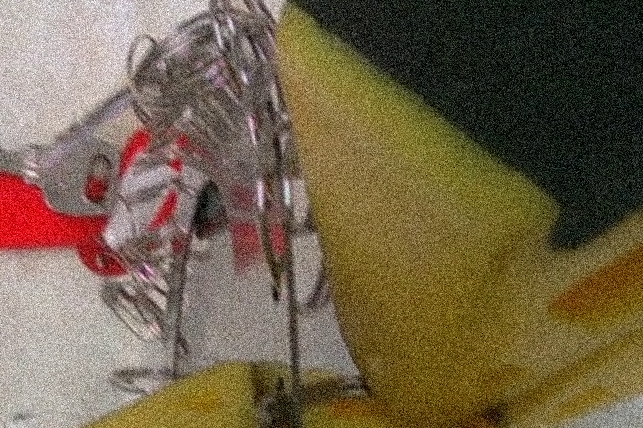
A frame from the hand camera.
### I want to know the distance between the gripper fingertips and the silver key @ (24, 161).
Approximately 13.4 centimetres.

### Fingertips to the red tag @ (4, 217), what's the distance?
Approximately 12.7 centimetres.

